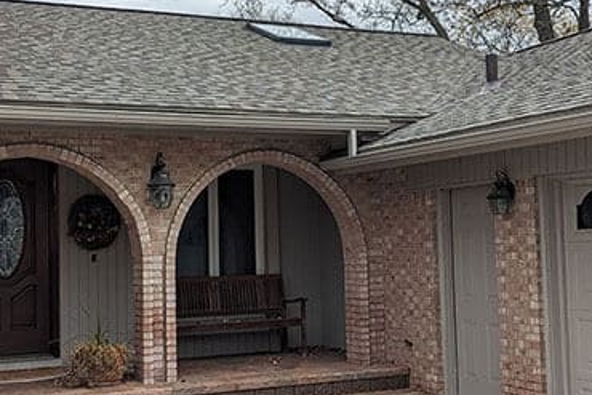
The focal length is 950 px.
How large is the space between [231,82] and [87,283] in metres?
2.64

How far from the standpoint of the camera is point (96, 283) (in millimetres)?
10068

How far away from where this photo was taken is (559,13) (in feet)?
64.8

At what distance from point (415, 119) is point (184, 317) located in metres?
3.17

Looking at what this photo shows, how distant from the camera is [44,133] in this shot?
8163 millimetres

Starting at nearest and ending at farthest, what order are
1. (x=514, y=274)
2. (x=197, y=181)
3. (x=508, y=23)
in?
(x=514, y=274) < (x=197, y=181) < (x=508, y=23)

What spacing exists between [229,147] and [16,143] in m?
1.85

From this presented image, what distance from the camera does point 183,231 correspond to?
10.5 m

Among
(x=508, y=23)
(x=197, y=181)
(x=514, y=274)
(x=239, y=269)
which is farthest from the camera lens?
(x=508, y=23)

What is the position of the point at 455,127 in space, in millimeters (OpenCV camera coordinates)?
(1288, -570, 7634)

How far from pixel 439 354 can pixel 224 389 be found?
74.6 inches

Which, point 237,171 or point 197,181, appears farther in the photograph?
point 237,171

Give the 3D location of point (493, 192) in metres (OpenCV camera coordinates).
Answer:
(1.55, -0.04, 7.37)

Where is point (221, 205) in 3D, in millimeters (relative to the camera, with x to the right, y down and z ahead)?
(-821, 88, 10712)

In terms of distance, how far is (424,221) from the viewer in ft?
28.2

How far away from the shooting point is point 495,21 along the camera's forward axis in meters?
20.3

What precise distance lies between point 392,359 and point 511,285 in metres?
2.08

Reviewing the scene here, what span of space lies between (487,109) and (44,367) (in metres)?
5.11

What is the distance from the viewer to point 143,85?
8603mm

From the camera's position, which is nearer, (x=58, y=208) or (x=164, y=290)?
(x=164, y=290)

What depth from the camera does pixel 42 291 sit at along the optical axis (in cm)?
1017

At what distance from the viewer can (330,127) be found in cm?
860

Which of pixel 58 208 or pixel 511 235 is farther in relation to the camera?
pixel 58 208
